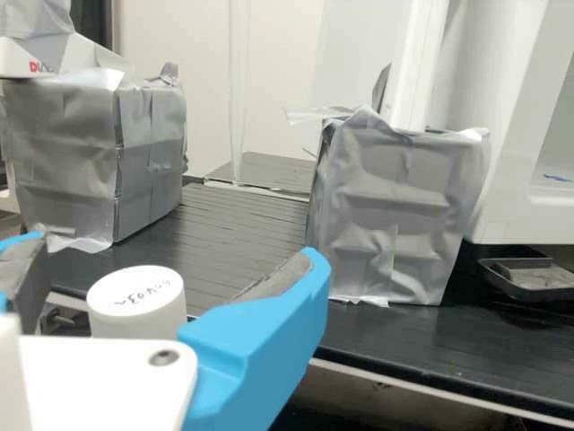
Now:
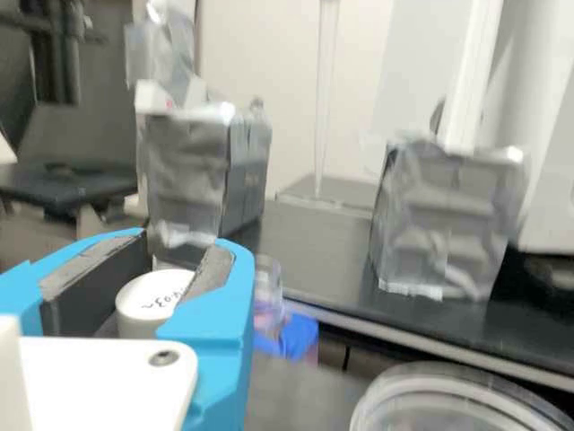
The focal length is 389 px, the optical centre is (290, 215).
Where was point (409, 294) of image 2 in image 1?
[350, 300]
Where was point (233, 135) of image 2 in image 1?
[125, 105]
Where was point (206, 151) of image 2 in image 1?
[89, 130]
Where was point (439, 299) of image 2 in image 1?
[385, 305]
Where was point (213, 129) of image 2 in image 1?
[95, 99]
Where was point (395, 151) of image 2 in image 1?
[332, 130]
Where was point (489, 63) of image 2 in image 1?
[442, 18]
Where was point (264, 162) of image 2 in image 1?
[177, 142]
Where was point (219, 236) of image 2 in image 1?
[115, 242]
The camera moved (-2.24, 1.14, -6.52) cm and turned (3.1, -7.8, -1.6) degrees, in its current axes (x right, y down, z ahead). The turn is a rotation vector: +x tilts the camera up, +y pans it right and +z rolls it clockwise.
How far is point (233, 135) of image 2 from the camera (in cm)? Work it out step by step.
In image 1: (125, 105)
Lens distortion: small
With the camera's turn undone = (125, 105) rotated by (-3.1, 7.8, 1.6) degrees = (189, 128)
Disparity in x = 189 - 233 = -44 px
Pixels from centre = 189 - 290 = -101 px
Depth = (focal length · move right - pixels from centre · move ahead) / disparity = (389 · (-2.24) - (-101) · (-6.52)) / (-44) = (-871.36 - 658.52) / (-44) = -1529.88 / (-44) = 34.8 cm
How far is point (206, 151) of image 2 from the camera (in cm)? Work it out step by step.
In image 1: (89, 130)
Lens distortion: small
With the camera's turn undone = (89, 130) rotated by (-3.1, 7.8, 1.6) degrees = (156, 152)
Disparity in x = 156 - 206 = -50 px
Pixels from centre = 156 - 290 = -134 px
Depth = (focal length · move right - pixels from centre · move ahead) / disparity = (389 · (-2.24) - (-134) · (-6.52)) / (-50) = (-871.36 - 873.68) / (-50) = -1745.04 / (-50) = 34.9 cm
